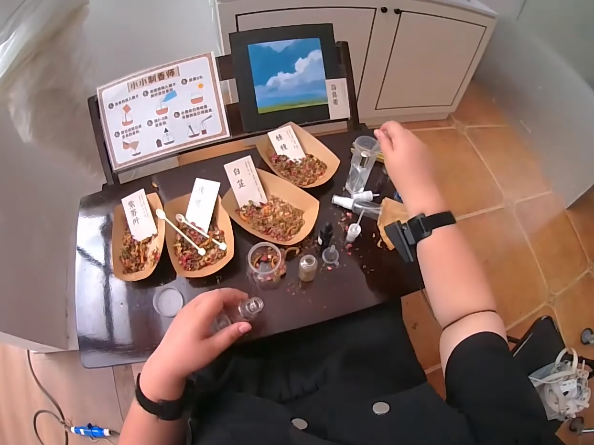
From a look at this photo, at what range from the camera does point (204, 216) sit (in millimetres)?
542

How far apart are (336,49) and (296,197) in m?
0.394

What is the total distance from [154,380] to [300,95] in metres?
0.640

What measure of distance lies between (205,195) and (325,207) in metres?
0.239

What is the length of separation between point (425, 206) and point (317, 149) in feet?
0.981

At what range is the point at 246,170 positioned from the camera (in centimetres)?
56.7

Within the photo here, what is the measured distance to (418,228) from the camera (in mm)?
400

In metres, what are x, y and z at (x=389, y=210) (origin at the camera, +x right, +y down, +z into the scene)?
(0.185, -0.024, 0.569)

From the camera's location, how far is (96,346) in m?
0.425

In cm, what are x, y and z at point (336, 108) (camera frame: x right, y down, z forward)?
(9.5, -28.2, 68.1)

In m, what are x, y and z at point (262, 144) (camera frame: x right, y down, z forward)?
(-0.075, -0.172, 0.627)

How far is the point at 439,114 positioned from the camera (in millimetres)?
1603

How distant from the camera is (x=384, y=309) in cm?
51.4

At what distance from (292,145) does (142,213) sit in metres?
0.349

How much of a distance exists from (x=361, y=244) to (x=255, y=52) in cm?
49.1

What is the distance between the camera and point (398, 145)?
1.352 ft

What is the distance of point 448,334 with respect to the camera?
0.353 meters

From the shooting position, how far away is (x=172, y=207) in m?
0.547
